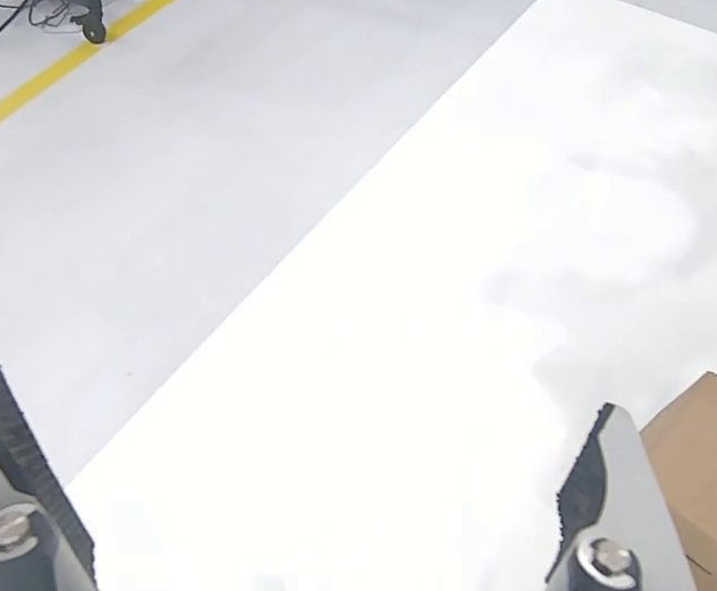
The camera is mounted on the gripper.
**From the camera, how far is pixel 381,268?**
That's 42.5 centimetres.

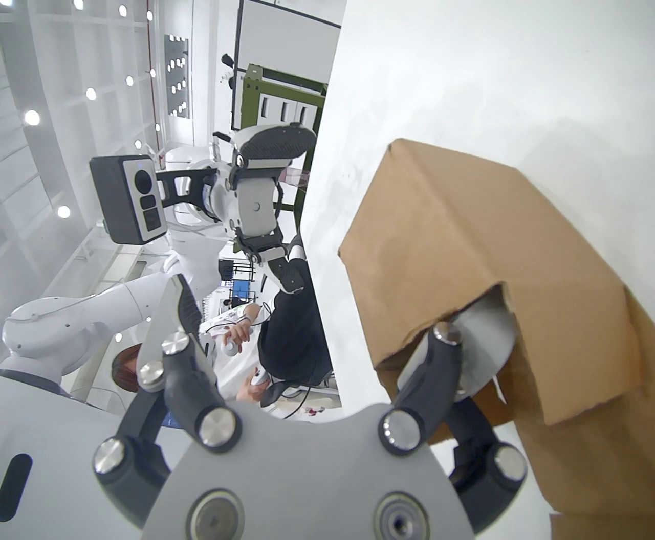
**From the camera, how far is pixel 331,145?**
That's 43.1 centimetres.

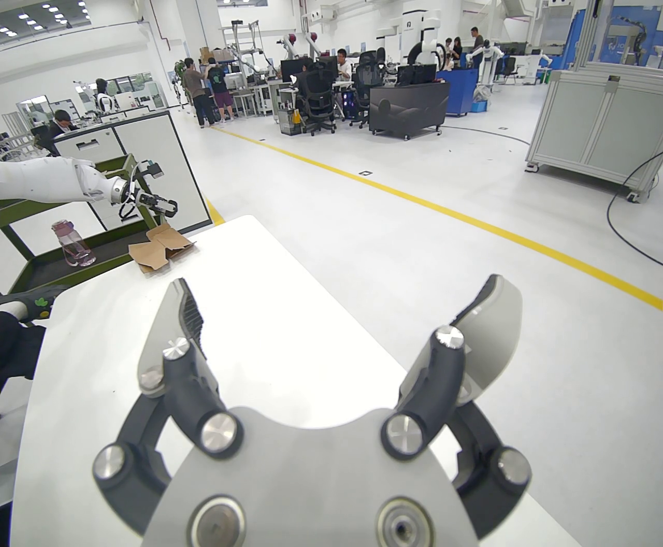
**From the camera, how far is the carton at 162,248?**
That's 67.4 centimetres.

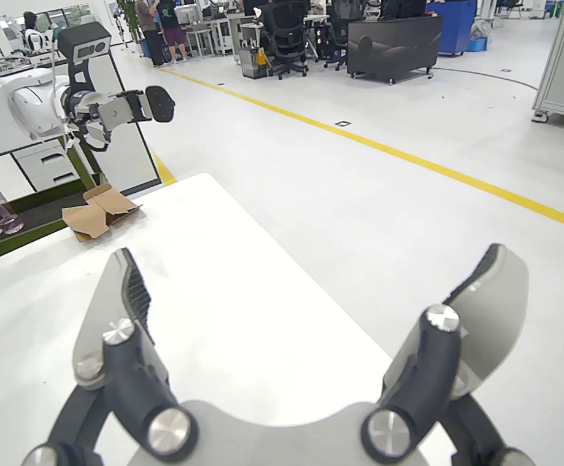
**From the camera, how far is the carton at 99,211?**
That's 68.6 centimetres.

